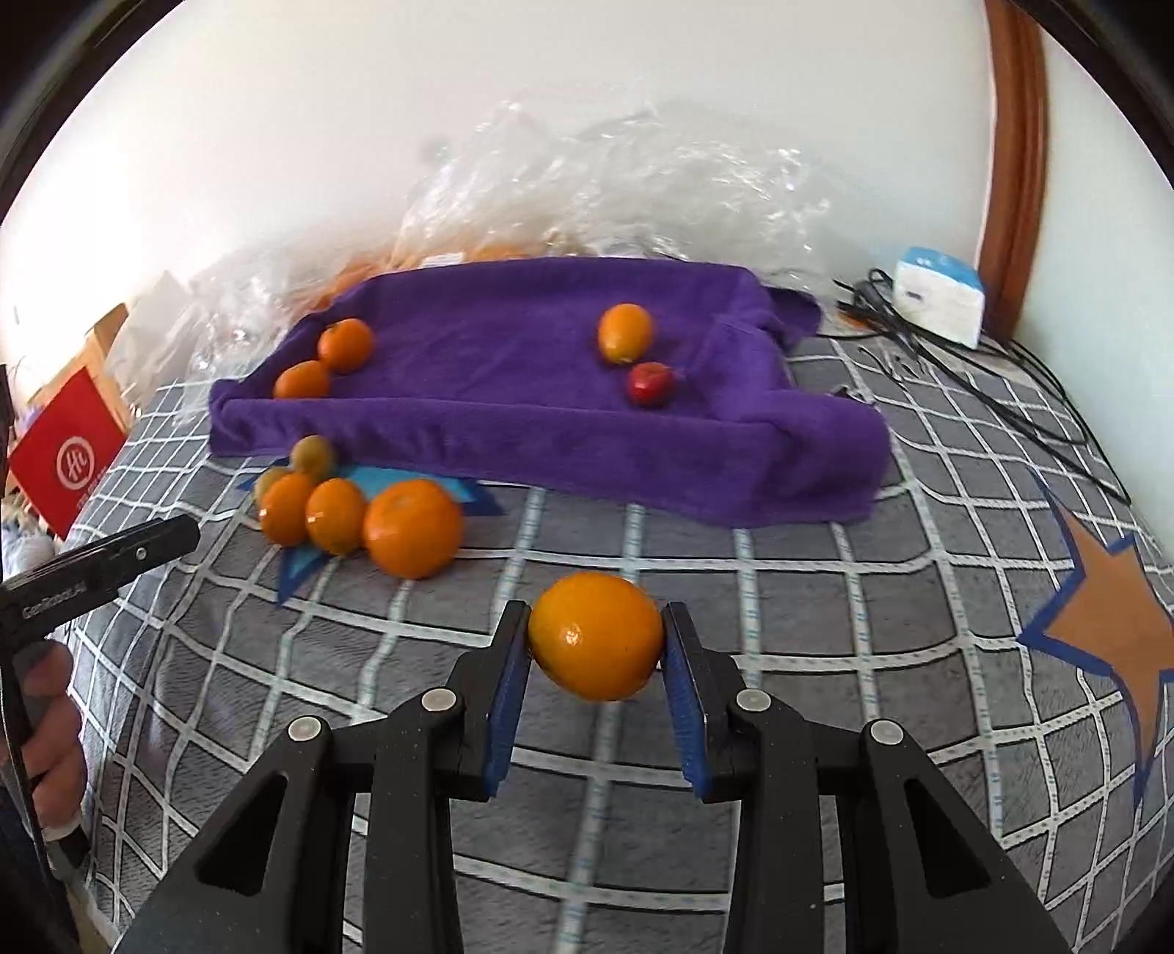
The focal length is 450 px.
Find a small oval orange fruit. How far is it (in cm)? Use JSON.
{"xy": [624, 332], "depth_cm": 24.1}
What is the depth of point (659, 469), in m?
0.172
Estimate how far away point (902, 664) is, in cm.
12.2
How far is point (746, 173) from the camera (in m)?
0.295
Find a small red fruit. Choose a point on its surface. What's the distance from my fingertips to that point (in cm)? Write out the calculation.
Where the fingertips would meet: pixel (599, 625), depth ≈ 12.9 cm
Small red fruit: pixel (650, 382), depth ≈ 21.4 cm
Ahead = object depth - fingertip depth = 21.4 - 12.9 = 8.5 cm
Right of the fingertips ≈ 2.6 cm
Down from the fingertips ≈ -9.4 cm
Straight-line distance = √(ahead² + right² + down²) = √(8.5² + 2.6² + (-9.4)²) = 12.9 cm
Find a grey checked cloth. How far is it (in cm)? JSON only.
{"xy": [866, 624], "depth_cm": 13.6}
